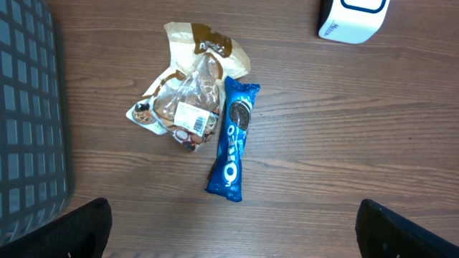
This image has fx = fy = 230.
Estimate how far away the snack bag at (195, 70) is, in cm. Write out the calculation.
True size ≈ 17.5 cm
Opposite edges: (164, 132), (215, 32)
Size in pixels = sqrt((215 - 164)^2 + (132 - 32)^2) = 112 px
Depth = focal length * true size / size in pixels = 230 * 17.5 / 112 = 35.9 cm
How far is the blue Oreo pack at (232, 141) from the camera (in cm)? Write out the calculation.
True size ≈ 18.1 cm
Opposite edges: (223, 196), (243, 84)
Size in pixels = sqrt((243 - 223)^2 + (196 - 84)^2) = 114 px
Depth = focal length * true size / size in pixels = 230 * 18.1 / 114 = 36.5 cm
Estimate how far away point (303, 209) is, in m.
0.402
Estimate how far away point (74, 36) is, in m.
0.397
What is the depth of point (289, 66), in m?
0.419
